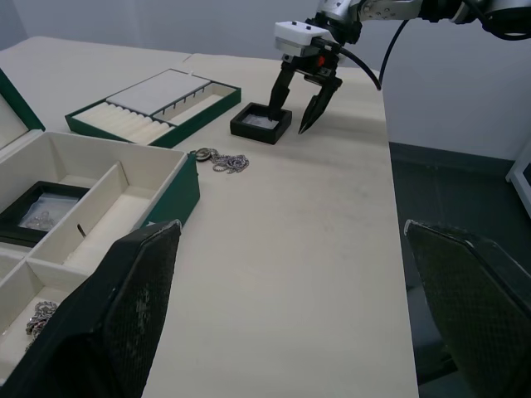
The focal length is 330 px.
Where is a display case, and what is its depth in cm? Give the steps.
Position in the image: (260, 123)
Edges: (235, 117), (287, 129)
Span in pixels = sqrt((287 - 235)**2 + (129 - 117)**2) = 53 px
Physical span ~ 7.4 cm
Depth = focal length * physical span / span in pixels = 330 * 7.4 / 53 = 46.1 cm
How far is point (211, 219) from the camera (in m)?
0.336
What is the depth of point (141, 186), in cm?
35.9
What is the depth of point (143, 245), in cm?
7.5
